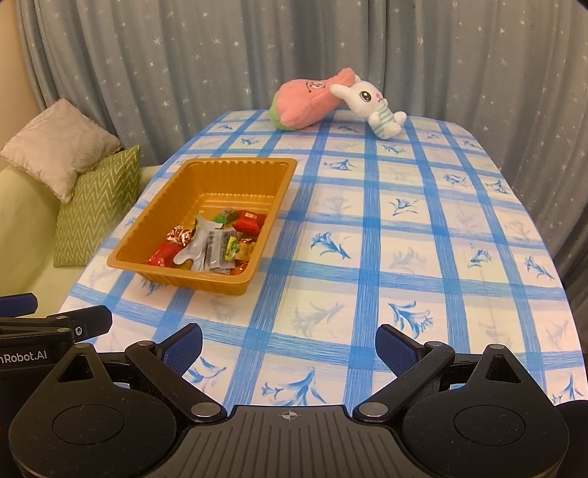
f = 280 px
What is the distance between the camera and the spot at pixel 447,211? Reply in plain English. Roughly 17.7 inches from the viewpoint.
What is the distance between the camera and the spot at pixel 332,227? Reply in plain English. Roughly 17.3 inches from the viewpoint.
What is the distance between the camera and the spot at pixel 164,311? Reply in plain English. Roughly 13.4 inches from the viewpoint.
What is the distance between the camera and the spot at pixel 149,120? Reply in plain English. Roughly 41.9 inches from the viewpoint.
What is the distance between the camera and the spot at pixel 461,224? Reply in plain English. Roughly 16.7 inches from the viewpoint.
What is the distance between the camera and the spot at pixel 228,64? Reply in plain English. Roughly 32.5 inches from the viewpoint.
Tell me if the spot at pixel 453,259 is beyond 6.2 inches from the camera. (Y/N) Y.
